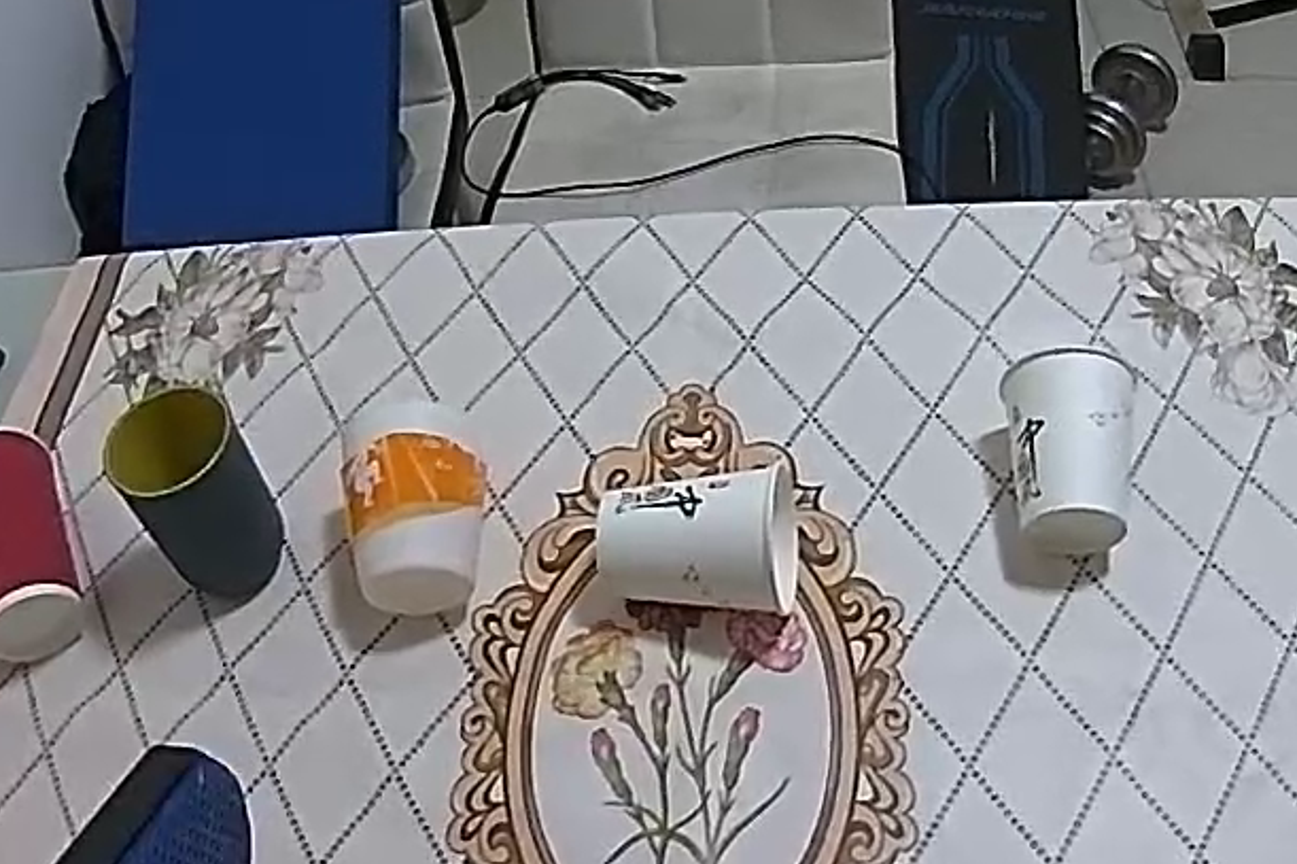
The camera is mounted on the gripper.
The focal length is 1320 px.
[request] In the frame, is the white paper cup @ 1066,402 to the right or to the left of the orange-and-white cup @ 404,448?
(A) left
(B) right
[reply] B
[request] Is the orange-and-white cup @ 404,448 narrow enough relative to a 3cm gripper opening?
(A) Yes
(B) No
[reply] B
